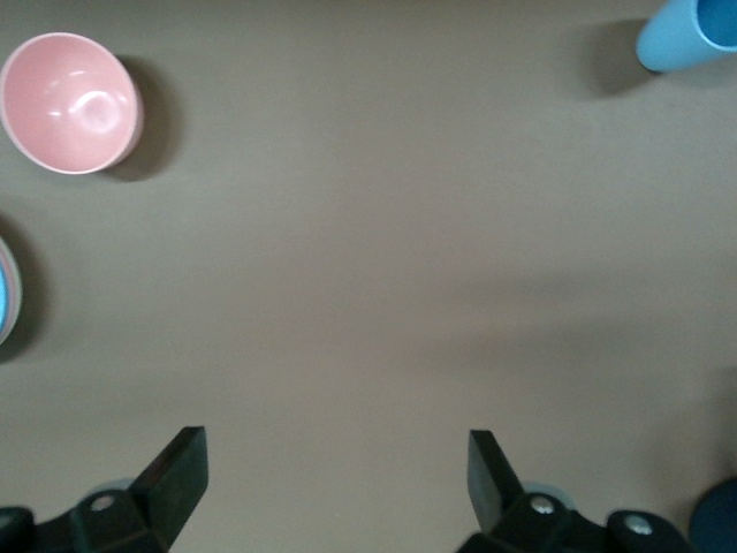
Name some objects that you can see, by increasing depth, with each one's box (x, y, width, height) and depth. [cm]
- blue cup: [637, 0, 100, 73], 40.4 cm
- pink bowl: [0, 32, 143, 142], 47.8 cm
- white and blue bowl: [0, 238, 22, 105], 49.1 cm

